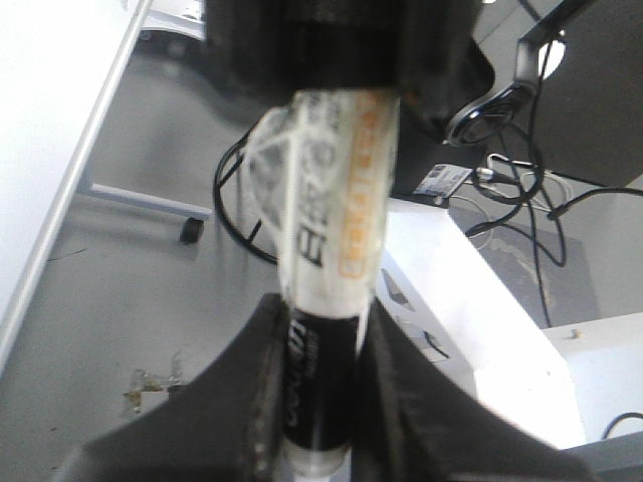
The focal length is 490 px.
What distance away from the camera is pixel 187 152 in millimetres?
1351

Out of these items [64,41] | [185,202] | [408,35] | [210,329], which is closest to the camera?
[408,35]

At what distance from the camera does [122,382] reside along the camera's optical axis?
1.002 meters

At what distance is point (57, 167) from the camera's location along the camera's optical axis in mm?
470

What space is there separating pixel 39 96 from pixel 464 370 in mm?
497

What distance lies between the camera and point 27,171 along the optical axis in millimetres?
430

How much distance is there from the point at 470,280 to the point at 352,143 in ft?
1.553

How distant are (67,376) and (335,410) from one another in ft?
3.421

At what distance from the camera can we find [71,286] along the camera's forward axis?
106.7 centimetres

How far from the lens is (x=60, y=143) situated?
47.5 cm

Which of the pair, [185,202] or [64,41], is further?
[185,202]

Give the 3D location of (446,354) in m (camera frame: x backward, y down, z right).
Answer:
(-0.549, 0.151, 0.138)

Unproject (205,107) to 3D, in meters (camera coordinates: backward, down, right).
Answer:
(-1.452, -0.326, -0.343)

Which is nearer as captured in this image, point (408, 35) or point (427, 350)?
point (408, 35)

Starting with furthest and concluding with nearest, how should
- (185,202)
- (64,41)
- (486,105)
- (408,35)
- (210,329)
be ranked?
1. (185,202)
2. (210,329)
3. (64,41)
4. (486,105)
5. (408,35)

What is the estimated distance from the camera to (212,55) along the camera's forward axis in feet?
0.241

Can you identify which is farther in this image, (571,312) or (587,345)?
(571,312)

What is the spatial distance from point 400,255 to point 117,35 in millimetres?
408

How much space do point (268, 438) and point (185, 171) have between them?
1.295 metres

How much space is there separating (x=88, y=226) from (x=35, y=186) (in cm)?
77.0

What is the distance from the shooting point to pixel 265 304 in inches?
4.36

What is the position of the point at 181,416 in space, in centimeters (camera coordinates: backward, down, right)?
(-6.5, 2.6, -1.8)

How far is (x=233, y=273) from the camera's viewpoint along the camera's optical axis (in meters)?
1.206
